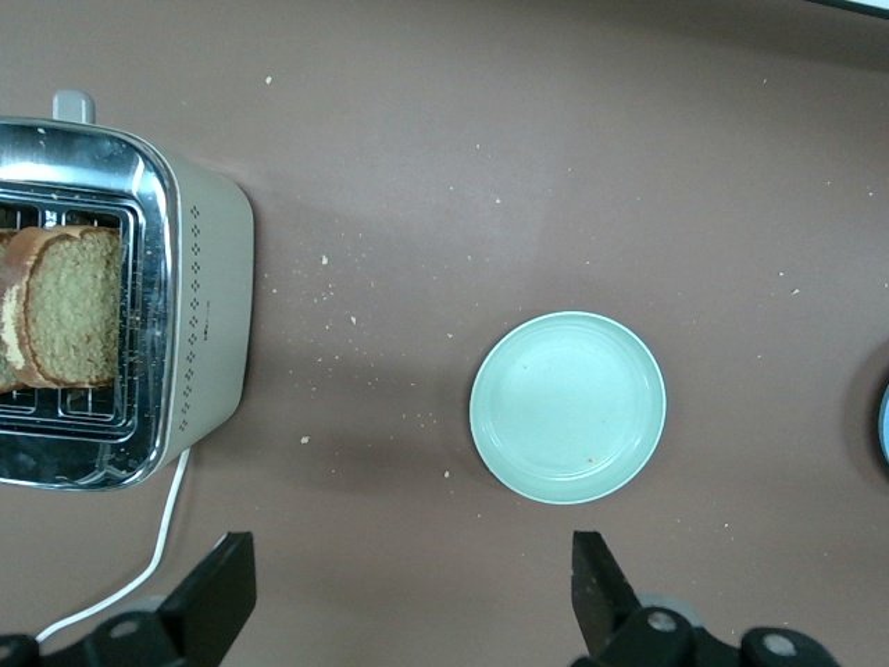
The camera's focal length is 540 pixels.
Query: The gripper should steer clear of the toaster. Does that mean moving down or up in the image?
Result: down
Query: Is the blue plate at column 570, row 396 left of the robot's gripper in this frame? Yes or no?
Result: No
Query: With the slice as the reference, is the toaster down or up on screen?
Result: up
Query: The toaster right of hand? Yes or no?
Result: No
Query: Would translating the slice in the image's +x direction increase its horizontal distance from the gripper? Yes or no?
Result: No
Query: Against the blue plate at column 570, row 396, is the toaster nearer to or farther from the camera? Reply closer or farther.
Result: closer
